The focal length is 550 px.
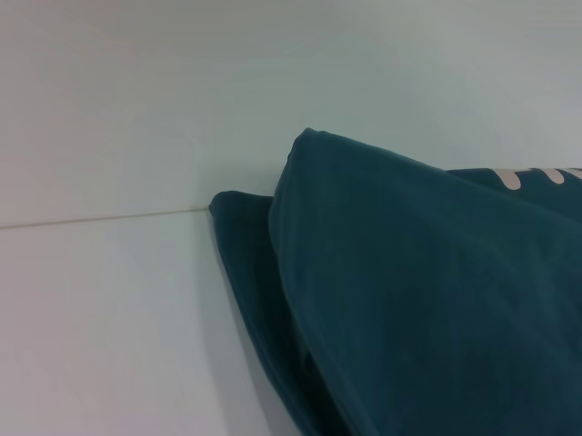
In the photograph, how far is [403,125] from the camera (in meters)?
0.446

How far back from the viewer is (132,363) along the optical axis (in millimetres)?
249

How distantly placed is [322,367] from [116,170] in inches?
7.37

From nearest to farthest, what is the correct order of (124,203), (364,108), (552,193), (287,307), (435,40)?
(287,307)
(124,203)
(552,193)
(364,108)
(435,40)

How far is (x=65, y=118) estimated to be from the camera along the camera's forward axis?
0.387 meters

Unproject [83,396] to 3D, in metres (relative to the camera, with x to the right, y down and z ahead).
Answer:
(-0.084, 0.073, 0.234)

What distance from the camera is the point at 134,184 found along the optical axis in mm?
344

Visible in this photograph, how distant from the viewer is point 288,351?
0.263m

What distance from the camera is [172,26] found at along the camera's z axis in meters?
0.524

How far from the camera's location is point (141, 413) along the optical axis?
0.762 ft

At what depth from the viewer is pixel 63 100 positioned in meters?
0.404

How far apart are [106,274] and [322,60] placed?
0.318m

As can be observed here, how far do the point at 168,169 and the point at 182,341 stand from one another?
0.450 ft

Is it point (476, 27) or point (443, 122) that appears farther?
point (476, 27)

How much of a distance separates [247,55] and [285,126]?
0.118 metres

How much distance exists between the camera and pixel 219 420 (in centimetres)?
23.4

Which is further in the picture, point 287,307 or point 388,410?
point 287,307

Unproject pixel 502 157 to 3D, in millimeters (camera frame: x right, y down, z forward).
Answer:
(168, -50, 431)

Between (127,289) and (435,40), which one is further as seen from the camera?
(435,40)

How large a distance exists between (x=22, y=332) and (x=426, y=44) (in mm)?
485

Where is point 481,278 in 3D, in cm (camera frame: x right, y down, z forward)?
(9.7, 2.8, 27.4)

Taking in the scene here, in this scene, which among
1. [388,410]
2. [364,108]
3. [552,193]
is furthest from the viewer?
[364,108]

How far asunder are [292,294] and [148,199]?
0.375ft
